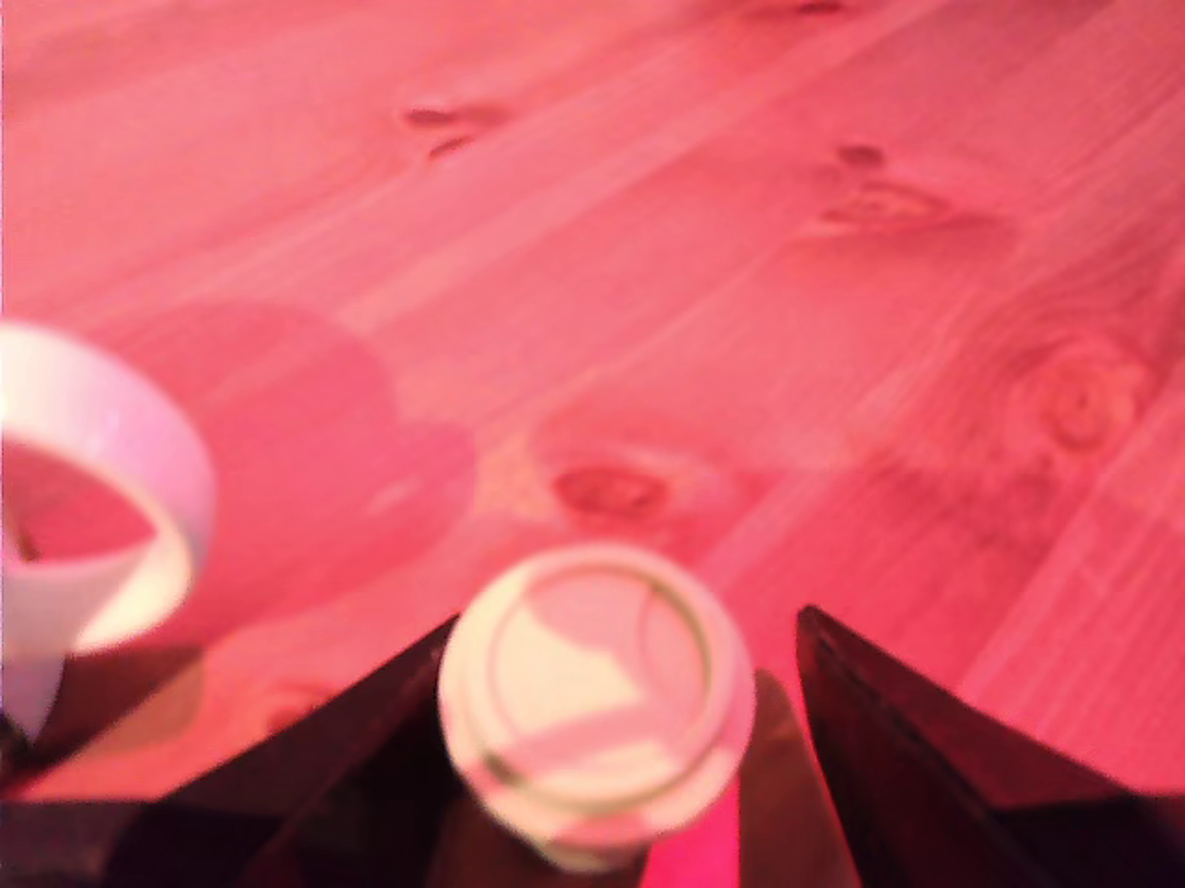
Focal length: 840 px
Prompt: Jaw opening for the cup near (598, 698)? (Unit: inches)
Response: ~1.4 in

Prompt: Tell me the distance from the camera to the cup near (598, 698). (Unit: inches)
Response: ~3.6 in

